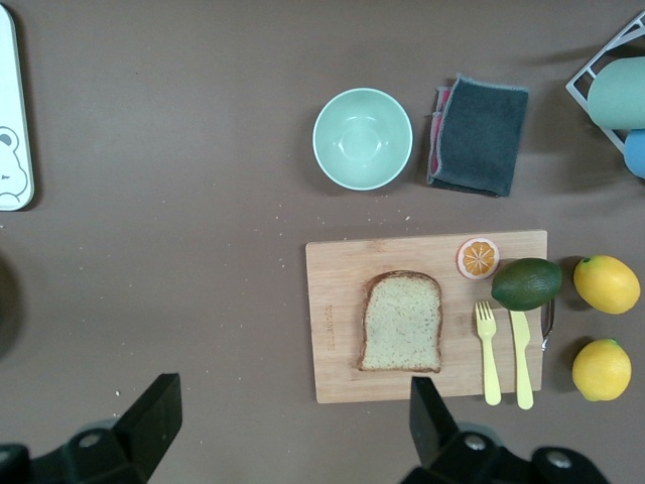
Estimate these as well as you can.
Toward which side of the frame must the orange slice be moved to get to the green bowl located at column 361, row 128? Say left or right.
Left.
To reach the orange slice, does the wooden cutting board located at column 339, row 266 need to go left or right, judging by the image?
Right.
The orange slice remains still. In the picture, must the green bowl located at column 361, row 128 travel down or up to get to it?
Down.
Assuming the green bowl located at column 361, row 128 stays put, should the wooden cutting board located at column 339, row 266 be carried down or up in the picture to reach it?
Up.
